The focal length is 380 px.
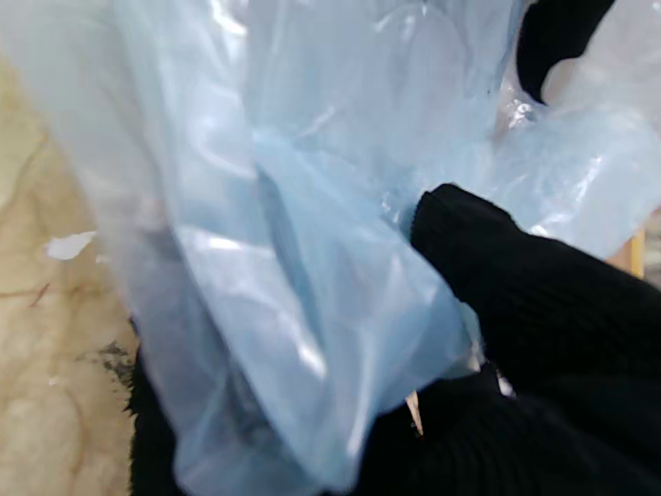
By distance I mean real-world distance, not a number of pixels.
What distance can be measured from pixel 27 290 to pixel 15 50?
62 mm

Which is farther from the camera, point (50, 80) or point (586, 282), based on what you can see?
point (50, 80)

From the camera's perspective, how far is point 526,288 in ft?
0.211

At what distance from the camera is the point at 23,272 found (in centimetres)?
10.8

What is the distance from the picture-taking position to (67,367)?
0.383 ft

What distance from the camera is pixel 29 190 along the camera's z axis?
0.108 metres

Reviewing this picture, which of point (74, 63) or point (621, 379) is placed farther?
point (74, 63)

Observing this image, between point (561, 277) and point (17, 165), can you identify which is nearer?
point (561, 277)

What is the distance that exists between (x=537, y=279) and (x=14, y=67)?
0.133 m

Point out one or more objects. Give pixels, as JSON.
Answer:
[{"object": "film", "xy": [308, 228]}]

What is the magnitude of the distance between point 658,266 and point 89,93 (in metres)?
0.475

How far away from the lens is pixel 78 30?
10.0cm

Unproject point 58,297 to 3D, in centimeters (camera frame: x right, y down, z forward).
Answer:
(-7.7, 1.4, 11.4)

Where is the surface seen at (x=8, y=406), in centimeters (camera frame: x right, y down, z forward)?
(-8.5, 4.2, 10.7)

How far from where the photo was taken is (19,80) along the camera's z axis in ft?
0.334

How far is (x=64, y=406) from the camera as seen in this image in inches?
4.59

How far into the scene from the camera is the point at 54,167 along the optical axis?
0.111 m
